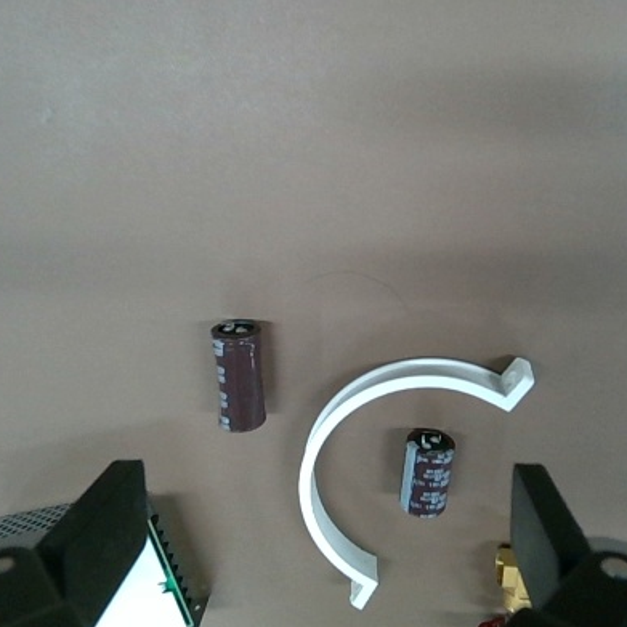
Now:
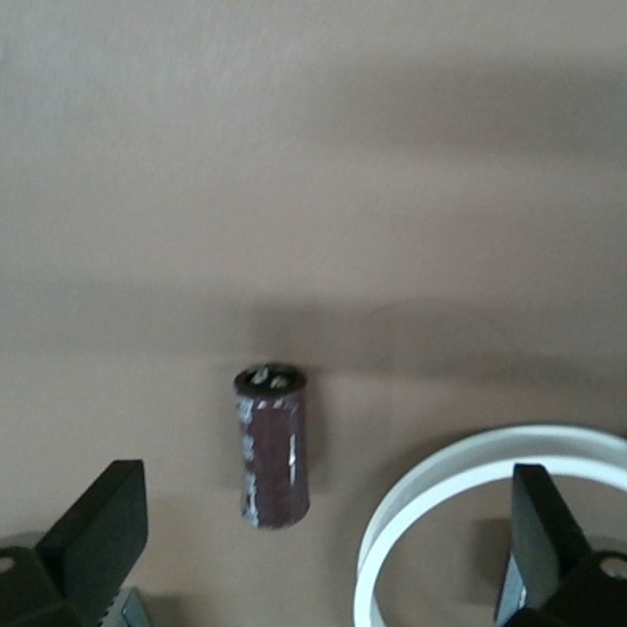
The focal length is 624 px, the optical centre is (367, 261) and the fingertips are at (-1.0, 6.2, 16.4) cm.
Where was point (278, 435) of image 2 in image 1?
[241, 366]
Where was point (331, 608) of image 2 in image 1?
[284, 499]
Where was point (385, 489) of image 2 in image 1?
[319, 409]
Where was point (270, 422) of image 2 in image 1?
[236, 357]
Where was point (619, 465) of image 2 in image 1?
[478, 383]
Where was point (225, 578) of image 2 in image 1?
[208, 478]
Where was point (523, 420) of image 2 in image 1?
[414, 356]
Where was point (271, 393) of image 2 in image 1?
[237, 336]
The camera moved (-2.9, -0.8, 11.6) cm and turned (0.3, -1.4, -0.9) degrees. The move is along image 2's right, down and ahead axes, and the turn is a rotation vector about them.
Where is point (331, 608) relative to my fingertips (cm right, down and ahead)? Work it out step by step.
Same point in image 1: (284, 499)
Lens distortion: small
Without the rotation = (284, 499) rotated by (-0.3, 1.4, 0.9) degrees = (296, 501)
Disparity in y = 501 − 608 = -107 px
Pixels from centre = 501 − 261 = 240 px
Depth = (focal length × move down − pixels from centre × move ahead) ÷ disparity = (624 × (-0.8) − 240 × 11.6) ÷ (-107) = (-499.2 − 2784) ÷ (-107) = -3283.2 ÷ (-107) = 30.7 cm
Right of the camera = (x − centre x) × depth ÷ focal length = (331 − 367) × 30.7 ÷ 624 = -1.8 cm
Down from the camera = (y − centre y) × depth ÷ focal length = (608 − 261) × 30.7 ÷ 624 = 17.1 cm
Offset = (right, down, depth) − fingertips = (-1.8, 17.1, 30.7) − (-1.0, 6.2, 16.4) = (-0.8, 10.9, 14.3) cm
Between the fingers? no
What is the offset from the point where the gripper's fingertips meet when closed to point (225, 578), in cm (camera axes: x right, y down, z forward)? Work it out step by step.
Same point in image 1: (208, 478)
Lens distortion: small
Without the rotation = (208, 478) rotated by (-0.3, 1.4, 0.9) degrees = (220, 478)
Disparity in y = 478 − 578 = -100 px
Pixels from centre = 478 − 261 = 217 px
Depth = (focal length × move down − pixels from centre × move ahead) ÷ disparity = (624 × (-0.8) − 217 × 11.6) ÷ (-100) = (-499.2 − 2517.2) ÷ (-100) = -3016.4 ÷ (-100) = 30.2 cm
Right of the camera ≈ -7.0 cm
Down from the camera ≈ 15.5 cm
Offset = (right, down, depth) − fingertips = (-7.0, 15.5, 30.2) − (-1.0, 6.2, 16.4) = (-6.0, 9.3, 13.8) cm
Between the fingers? no
